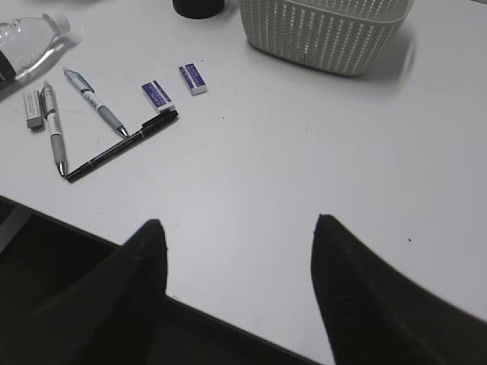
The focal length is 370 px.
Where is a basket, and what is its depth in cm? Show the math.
Pixel: (332, 36)
Endpoints: (247, 38), (390, 38)
Apparent size = 390 − 247 = 143 px
Physical size ≈ 17.7 cm
Depth = focal length × physical size ÷ apparent size = 370 × 17.7 ÷ 143 = 45.8 cm
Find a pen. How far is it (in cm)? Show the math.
Pixel: (151, 127)
Endpoints: (68, 179), (175, 112)
Apparent size = √((175 − 68)² + (179 − 112)²) = 126 px
Physical size ≈ 13.5 cm
Depth = focal length × physical size ÷ apparent size = 370 × 13.5 ÷ 126 = 39.6 cm
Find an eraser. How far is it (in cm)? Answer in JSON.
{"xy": [192, 77], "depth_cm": 46.0}
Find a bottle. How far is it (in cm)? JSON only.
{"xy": [26, 37], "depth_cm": 47.4}
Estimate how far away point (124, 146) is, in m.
0.41
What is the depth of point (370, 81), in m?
0.48
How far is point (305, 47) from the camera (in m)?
0.46
